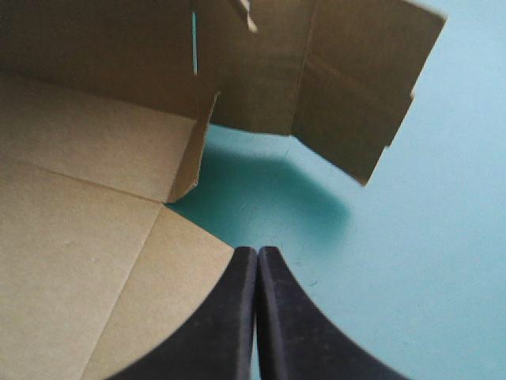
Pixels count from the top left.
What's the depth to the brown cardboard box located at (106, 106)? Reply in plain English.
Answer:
The estimated depth of the brown cardboard box located at (106, 106) from the camera is 0.433 m.
